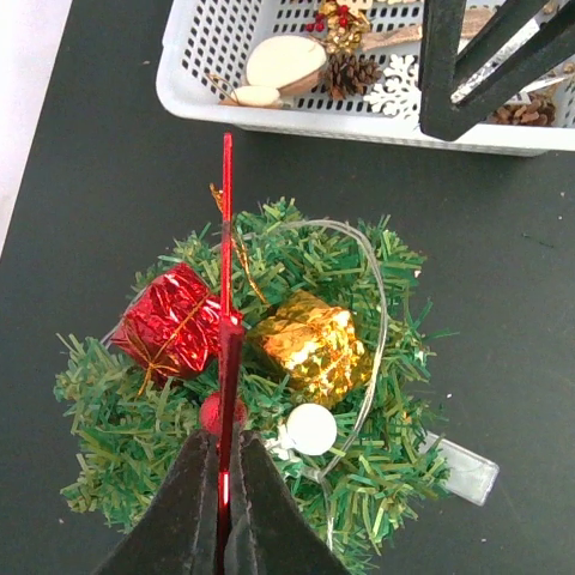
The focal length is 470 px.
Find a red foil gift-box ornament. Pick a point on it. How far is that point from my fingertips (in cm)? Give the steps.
Where the fingertips would meet: at (227, 454), depth ≈ 9.6 cm
Red foil gift-box ornament: at (168, 332), depth ≈ 16.1 cm
Ahead = object depth − fingertip depth = 16.1 − 9.6 = 6.5 cm
Right of the fingertips ≈ -2.0 cm
Down from the fingertips ≈ -1.9 cm
Distance = √(ahead² + right² + down²) = √(6.5² + (-2.0)² + (-1.9)²) = 7.1 cm
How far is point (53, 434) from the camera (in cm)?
51.3
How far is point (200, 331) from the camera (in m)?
0.17
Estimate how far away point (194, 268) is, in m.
0.19
